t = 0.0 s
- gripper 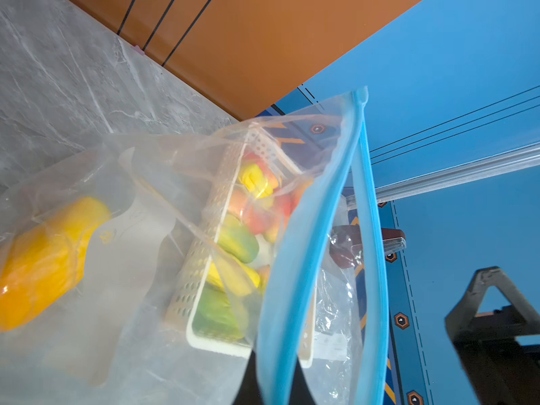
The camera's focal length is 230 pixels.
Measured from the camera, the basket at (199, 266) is 30.0 cm away.
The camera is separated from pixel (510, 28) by 34.9 cm.
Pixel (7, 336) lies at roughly 21.2 cm from the camera.
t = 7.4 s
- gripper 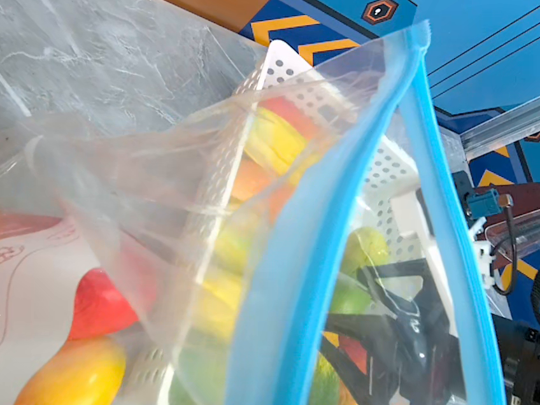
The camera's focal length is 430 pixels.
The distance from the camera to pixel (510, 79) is 72.6 cm.
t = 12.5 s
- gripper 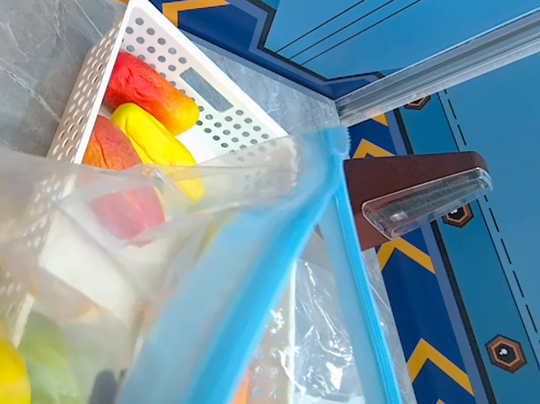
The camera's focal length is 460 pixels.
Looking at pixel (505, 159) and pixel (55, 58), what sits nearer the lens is pixel (55, 58).
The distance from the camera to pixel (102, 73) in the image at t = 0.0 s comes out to 32.3 cm.
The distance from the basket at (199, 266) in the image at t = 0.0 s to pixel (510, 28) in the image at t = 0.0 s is 58.6 cm.
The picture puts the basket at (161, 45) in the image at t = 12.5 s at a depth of 43.3 cm.
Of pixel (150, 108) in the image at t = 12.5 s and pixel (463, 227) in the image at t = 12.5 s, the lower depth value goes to pixel (150, 108) in the image at t = 12.5 s.
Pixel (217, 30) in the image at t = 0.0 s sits 36.3 cm from the camera.
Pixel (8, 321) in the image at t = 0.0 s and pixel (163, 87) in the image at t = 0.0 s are 34.2 cm apart.
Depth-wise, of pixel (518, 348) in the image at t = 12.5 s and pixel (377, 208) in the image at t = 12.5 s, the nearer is pixel (377, 208) in the image at t = 12.5 s.
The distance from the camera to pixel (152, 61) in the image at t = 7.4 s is 42.3 cm.
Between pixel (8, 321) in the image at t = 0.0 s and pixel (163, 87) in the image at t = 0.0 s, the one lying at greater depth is pixel (163, 87) in the image at t = 0.0 s.
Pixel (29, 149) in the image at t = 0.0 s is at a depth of 25.0 cm.
